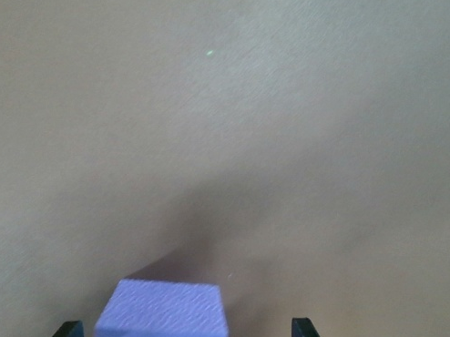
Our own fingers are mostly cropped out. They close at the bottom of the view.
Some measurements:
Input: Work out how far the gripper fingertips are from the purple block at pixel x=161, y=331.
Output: roughly 1.3 cm
